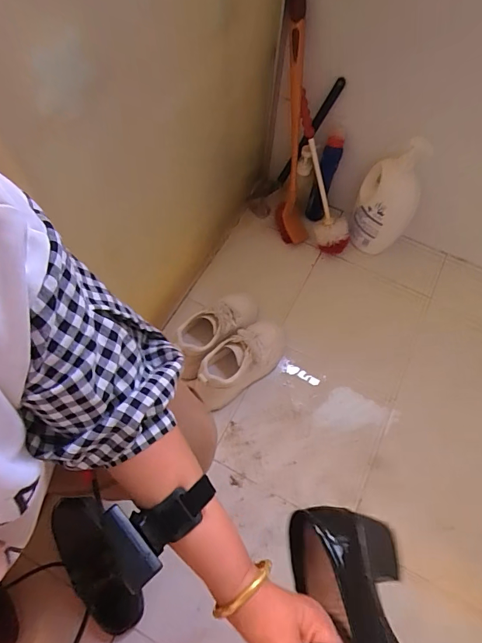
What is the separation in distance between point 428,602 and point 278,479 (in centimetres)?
33.3

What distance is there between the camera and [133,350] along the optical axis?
348mm

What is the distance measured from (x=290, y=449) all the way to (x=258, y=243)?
541 millimetres

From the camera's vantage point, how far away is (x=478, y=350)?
3.167 ft

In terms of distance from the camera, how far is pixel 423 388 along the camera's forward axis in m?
0.912

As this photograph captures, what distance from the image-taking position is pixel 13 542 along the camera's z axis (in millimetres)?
319

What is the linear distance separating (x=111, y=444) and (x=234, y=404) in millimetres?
531

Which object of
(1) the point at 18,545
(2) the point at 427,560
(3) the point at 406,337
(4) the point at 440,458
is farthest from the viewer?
(3) the point at 406,337

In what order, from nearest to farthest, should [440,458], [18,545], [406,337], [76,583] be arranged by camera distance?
[18,545] < [76,583] < [440,458] < [406,337]

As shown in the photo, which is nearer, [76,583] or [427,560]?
[76,583]

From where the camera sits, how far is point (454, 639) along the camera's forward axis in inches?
27.49

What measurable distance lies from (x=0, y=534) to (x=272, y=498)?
57.3cm

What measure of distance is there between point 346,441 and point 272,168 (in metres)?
0.704

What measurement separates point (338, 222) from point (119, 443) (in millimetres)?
823

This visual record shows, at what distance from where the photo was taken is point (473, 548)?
2.498ft

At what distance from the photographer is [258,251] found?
108.2 centimetres

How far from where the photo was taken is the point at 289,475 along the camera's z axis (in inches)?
31.90

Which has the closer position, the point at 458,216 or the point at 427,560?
the point at 427,560

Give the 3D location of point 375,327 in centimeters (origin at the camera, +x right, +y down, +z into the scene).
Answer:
(33.2, 1.5, 98.6)

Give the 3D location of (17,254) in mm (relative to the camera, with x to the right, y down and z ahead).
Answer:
(-119, -35, 212)

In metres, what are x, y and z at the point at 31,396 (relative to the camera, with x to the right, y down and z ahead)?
(-0.143, 0.051, 0.272)

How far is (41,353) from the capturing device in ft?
0.807

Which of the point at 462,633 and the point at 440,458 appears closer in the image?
the point at 462,633
